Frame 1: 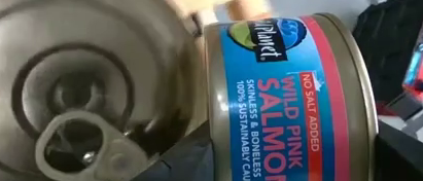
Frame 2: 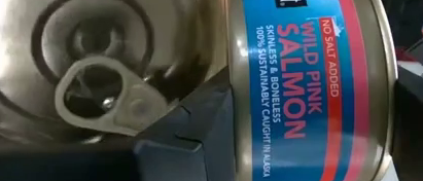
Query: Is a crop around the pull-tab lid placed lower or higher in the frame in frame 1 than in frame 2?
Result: lower
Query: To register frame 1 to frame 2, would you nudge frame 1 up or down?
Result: up
